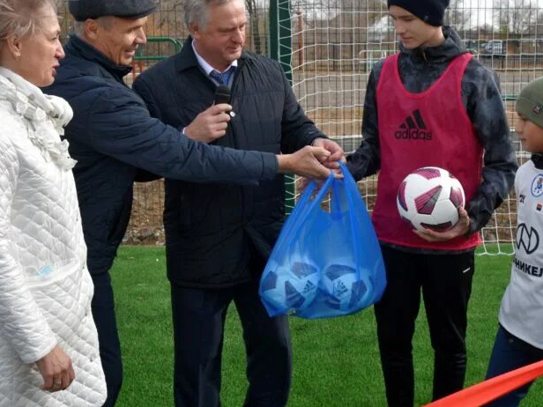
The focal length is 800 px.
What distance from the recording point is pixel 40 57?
2349 mm

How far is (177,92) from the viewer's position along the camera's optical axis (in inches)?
128

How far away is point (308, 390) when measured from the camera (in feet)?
14.2

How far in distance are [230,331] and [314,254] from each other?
2.17 meters

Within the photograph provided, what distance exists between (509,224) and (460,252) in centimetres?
469

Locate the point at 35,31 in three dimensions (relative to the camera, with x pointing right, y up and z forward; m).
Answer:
(-0.67, 0.49, 2.33)

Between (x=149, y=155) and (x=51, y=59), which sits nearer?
(x=51, y=59)

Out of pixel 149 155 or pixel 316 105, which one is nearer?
pixel 149 155

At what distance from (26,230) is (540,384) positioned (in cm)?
297

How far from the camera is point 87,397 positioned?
2.53 metres

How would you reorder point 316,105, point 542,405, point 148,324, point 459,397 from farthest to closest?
point 316,105 > point 148,324 > point 542,405 > point 459,397

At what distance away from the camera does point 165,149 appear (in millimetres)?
2902

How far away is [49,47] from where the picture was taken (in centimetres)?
236

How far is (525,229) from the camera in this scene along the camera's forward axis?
2.90m

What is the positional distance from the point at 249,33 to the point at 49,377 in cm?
419

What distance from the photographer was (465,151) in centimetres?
328

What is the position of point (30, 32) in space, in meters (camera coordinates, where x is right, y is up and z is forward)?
(-0.68, 0.48, 2.31)

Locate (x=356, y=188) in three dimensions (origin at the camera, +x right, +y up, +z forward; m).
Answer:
(0.36, 0.06, 3.40)

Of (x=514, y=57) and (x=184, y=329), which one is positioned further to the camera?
(x=514, y=57)

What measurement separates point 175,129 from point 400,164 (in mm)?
981

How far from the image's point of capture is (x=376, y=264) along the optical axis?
325cm

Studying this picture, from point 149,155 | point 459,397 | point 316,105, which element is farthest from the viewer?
point 316,105

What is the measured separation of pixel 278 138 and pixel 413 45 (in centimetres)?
69
